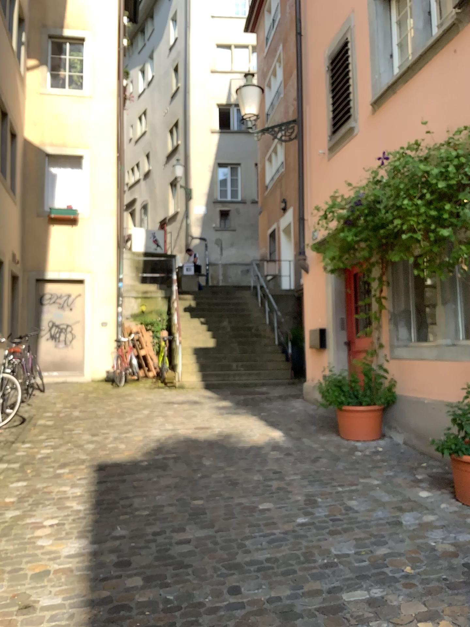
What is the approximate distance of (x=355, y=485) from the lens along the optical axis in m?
4.02

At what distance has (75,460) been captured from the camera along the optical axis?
191 inches

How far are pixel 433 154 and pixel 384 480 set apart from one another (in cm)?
258

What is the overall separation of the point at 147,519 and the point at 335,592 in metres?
1.41

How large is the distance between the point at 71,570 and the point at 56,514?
2.71ft

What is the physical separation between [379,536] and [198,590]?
1.17 m

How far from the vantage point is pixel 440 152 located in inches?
162

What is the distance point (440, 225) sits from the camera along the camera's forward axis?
162 inches

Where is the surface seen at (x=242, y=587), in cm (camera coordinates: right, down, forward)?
(3, 136, 262)

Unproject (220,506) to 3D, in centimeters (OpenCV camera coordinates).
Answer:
(-11, 135, 367)

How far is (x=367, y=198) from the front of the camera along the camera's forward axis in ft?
15.9

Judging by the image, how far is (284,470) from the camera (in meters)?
4.45

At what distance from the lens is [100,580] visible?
2713 mm

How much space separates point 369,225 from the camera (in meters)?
4.88

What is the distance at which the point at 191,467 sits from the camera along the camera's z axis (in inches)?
181

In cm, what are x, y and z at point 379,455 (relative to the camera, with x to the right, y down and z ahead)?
(128, 128, 474)
